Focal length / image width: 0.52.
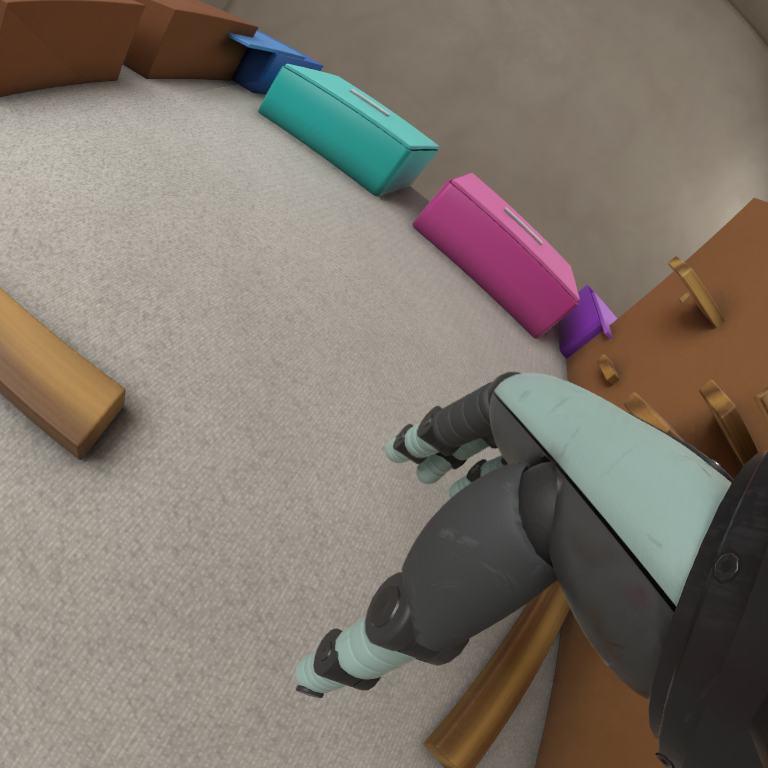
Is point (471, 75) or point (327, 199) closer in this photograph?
point (327, 199)

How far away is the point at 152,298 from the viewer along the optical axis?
0.247m

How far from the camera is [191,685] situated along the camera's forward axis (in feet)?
0.442

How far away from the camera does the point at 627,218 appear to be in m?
1.910

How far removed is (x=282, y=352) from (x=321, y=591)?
0.173 meters

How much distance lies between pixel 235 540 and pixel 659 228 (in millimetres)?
2603

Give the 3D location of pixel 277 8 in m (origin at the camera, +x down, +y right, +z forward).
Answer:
(-2.561, -0.726, 1.779)

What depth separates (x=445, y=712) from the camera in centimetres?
19.2

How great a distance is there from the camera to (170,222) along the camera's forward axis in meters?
0.297

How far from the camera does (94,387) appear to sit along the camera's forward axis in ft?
0.568

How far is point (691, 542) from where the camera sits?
39mm

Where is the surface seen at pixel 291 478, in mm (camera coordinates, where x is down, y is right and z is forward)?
(59, -57, 238)

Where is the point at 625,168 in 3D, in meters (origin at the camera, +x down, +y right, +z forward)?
(-1.238, 1.388, 1.756)

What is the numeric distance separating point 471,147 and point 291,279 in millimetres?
2213

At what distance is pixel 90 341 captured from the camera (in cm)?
20.1

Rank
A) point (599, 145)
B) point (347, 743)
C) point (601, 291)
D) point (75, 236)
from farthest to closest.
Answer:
point (601, 291)
point (599, 145)
point (75, 236)
point (347, 743)

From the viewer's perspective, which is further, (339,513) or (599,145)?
(599,145)

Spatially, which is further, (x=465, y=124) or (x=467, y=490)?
(x=465, y=124)

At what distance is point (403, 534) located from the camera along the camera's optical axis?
0.857ft

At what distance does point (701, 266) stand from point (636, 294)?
81.25 inches

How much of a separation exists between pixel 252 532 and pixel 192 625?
0.064m

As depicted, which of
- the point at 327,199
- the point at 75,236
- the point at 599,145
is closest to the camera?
the point at 75,236

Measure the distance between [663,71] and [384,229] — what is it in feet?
7.625
